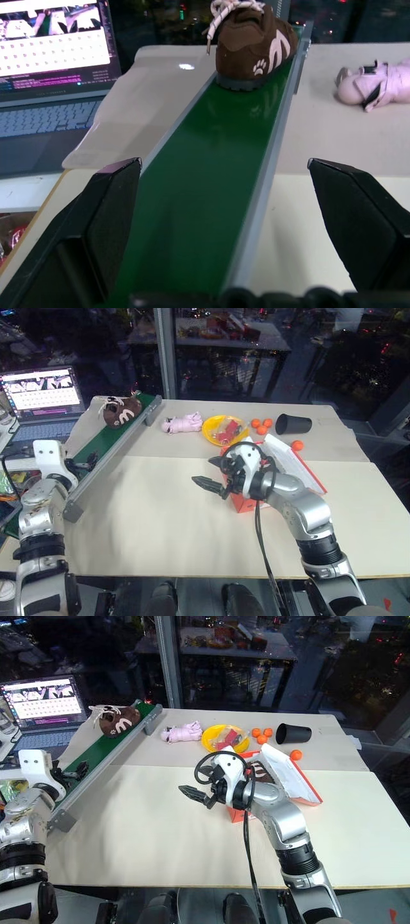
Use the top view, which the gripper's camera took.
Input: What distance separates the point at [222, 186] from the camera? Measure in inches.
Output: 5.8
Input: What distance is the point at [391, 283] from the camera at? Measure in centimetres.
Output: 6.4
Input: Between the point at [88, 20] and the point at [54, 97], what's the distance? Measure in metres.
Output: 0.168
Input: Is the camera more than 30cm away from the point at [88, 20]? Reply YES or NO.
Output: YES
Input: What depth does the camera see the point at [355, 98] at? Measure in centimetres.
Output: 34.1
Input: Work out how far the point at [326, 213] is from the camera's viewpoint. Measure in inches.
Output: 3.6
